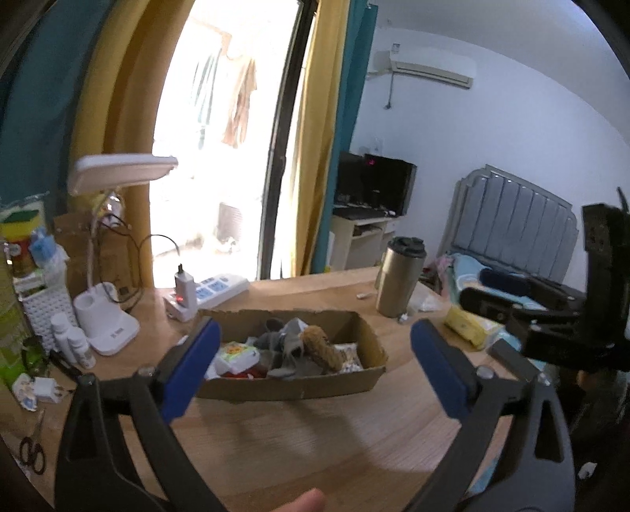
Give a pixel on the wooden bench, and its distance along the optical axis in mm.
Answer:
(315,441), 228 mm

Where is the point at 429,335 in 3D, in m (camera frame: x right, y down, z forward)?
(0.052, 0.036, 0.095)

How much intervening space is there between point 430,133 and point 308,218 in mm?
1574

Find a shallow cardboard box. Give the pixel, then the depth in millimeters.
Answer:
(291, 384), 255 millimeters

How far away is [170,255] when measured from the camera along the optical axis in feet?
6.500

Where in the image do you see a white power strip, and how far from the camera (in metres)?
(213, 292), 0.451 metres

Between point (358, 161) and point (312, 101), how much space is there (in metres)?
0.945

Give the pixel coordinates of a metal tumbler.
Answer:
(400, 278)

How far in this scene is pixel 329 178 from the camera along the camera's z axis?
46.11 inches

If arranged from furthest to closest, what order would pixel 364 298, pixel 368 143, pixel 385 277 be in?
pixel 368 143 > pixel 364 298 > pixel 385 277

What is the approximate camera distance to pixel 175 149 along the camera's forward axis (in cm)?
133.3

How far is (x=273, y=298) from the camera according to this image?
1.697 feet

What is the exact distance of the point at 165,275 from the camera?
1.830 metres

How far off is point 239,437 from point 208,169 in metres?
1.703

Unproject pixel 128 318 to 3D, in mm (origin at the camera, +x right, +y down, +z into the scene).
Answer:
(-333, 115, 329)

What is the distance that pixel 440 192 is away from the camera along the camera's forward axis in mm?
1911

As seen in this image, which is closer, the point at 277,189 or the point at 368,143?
the point at 277,189

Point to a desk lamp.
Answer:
(106, 315)

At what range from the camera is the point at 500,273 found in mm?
182

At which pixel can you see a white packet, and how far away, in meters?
[236,355], 0.279 meters

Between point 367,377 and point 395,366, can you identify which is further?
point 395,366

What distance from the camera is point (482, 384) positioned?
62 millimetres

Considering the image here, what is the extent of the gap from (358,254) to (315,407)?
1.425 meters
